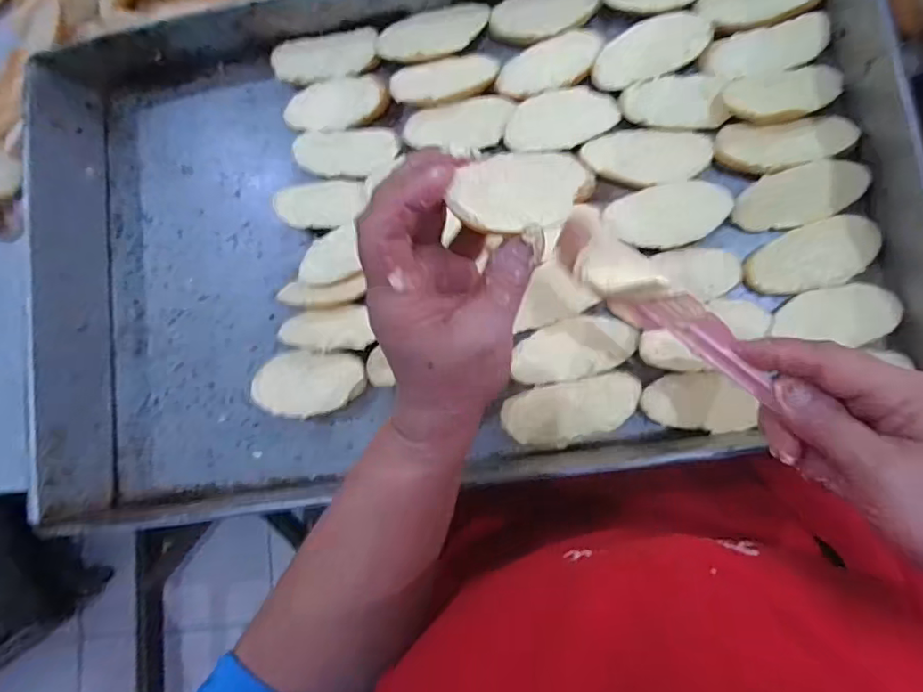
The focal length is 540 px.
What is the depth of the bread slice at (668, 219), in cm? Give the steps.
Edge pixels: (606, 222), (734, 200)
Real size ~ 9.2 cm
Size in pixels = sqrt((734 - 606)**2 + (222 - 200)**2) = 130 px
Depth = focal length * real size / size in pixels = 540 * 9.2 / 130 = 38.2 cm
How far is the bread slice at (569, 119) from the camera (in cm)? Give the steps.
Edge pixels: (504, 134), (621, 111)
Real size ~ 8.7 cm
Size in pixels = sqrt((621 - 504)**2 + (134 - 111)**2) = 119 px
Depth = focal length * real size / size in pixels = 540 * 8.7 / 119 = 39.5 cm
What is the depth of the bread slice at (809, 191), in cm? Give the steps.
Edge pixels: (731, 217), (870, 173)
Real size ~ 10.0 cm
Size in pixels = sqrt((870 - 731)**2 + (217 - 173)**2) = 146 px
Depth = focal length * real size / size in pixels = 540 * 10.0 / 146 = 37.0 cm
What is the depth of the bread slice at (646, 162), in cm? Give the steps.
Edge pixels: (578, 154), (713, 154)
Real size ~ 9.8 cm
Size in pixels = 713 - 578 = 135 px
Depth = focal length * real size / size in pixels = 540 * 9.8 / 135 = 39.2 cm
